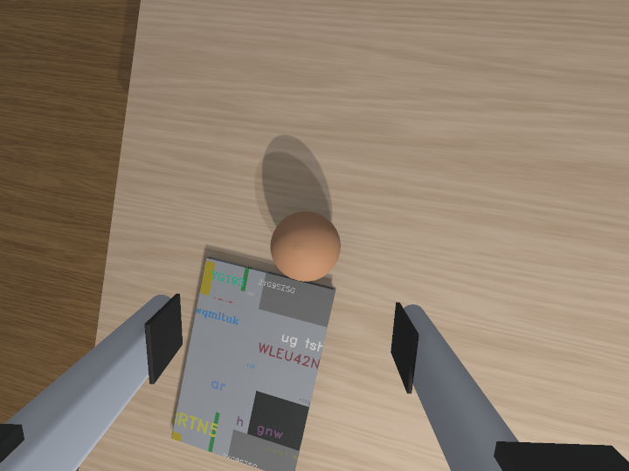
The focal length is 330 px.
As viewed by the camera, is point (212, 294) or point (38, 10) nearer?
point (212, 294)

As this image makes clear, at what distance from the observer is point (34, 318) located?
4.748ft

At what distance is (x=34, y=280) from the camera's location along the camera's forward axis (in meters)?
1.439

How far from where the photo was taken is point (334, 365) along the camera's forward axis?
1.132ft

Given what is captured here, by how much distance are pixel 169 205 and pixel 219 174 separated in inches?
2.74

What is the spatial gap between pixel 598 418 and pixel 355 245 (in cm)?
27.9

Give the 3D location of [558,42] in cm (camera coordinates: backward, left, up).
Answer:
(-30.0, -22.5, 17.8)

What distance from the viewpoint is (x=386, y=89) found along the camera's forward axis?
12.82 inches

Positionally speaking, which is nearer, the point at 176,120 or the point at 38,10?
the point at 176,120

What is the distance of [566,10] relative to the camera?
0.298 m

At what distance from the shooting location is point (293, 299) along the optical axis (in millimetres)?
339

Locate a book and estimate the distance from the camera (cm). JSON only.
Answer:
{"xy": [252, 365], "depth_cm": 34.9}

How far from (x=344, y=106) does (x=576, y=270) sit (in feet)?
0.893

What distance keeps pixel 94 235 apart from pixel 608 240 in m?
1.620

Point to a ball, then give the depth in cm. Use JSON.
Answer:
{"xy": [305, 246], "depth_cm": 27.8}

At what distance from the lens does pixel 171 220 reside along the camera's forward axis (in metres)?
0.368

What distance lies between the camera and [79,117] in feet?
4.503

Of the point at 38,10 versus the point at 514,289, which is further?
the point at 38,10

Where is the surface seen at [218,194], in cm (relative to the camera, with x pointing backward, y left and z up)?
(-35.8, 10.5, 4.6)
